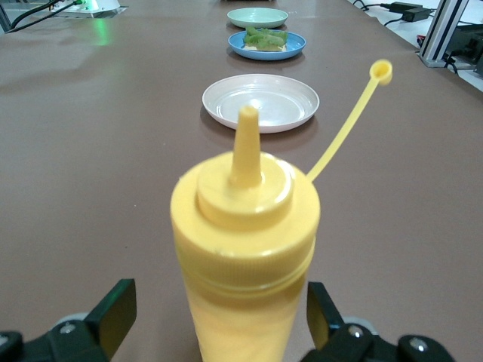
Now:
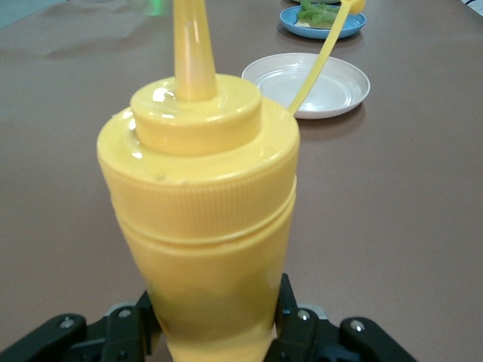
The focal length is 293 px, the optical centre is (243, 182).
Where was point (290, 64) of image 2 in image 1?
[246, 84]
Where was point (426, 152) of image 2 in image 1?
[374, 152]
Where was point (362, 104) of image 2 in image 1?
[314, 116]
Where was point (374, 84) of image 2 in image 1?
[321, 97]
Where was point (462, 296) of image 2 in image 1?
[420, 267]
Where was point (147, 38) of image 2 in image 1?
[100, 67]
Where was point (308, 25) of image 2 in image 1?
[255, 48]
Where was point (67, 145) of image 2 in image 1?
[34, 180]
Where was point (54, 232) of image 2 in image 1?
[36, 268]
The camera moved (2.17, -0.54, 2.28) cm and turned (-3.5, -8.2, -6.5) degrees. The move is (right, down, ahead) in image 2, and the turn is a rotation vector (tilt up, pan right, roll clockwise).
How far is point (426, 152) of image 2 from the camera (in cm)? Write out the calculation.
Same point in image 1: (374, 152)
Lens distortion: small
Corrected for the turn = (374, 152) rotated by (3.5, 8.2, 6.5) degrees = (433, 150)
Parallax in x = 433 − 426 = 7 px, too small to triangulate
Estimated depth ≈ 36.2 cm
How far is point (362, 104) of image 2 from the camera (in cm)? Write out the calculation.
Same point in image 1: (314, 116)
Lens distortion: small
Corrected for the turn = (314, 116) rotated by (3.5, 8.2, 6.5) degrees = (370, 105)
Parallax in x = 370 − 362 = 8 px, too small to triangulate
Estimated depth ≈ 44.5 cm
